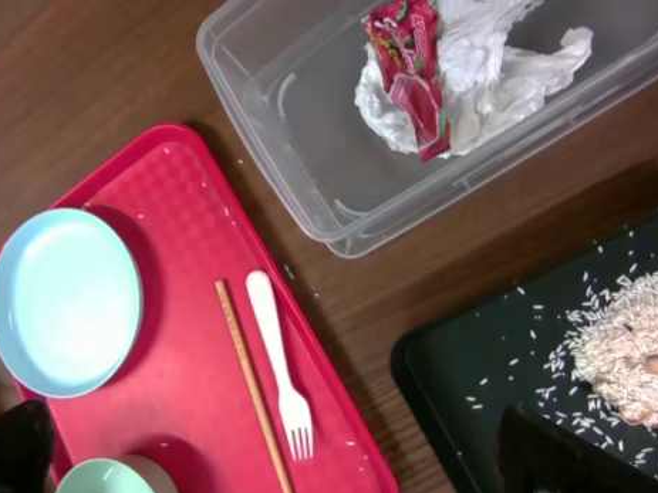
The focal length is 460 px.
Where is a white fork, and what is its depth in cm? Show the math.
Pixel: (292, 402)
Edge pixels: (257, 270), (307, 458)
Size in pixels = √((307 − 257)² + (458 − 270)²) = 195 px
Actual size ≈ 16.3 cm
Depth = focal length × actual size / size in pixels = 460 × 16.3 / 195 = 38.5 cm
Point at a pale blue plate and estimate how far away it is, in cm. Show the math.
Pixel: (64, 311)
Edge pixels: (65, 209), (65, 397)
Size in pixels = 397 − 209 = 188 px
Actual size ≈ 18.5 cm
Depth = focal length × actual size / size in pixels = 460 × 18.5 / 188 = 45.3 cm
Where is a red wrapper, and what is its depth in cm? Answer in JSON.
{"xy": [401, 23], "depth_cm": 35.7}
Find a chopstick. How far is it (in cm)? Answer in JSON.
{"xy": [222, 284], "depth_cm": 41.6}
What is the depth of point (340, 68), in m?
0.400
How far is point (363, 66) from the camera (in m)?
0.394
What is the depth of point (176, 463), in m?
0.421
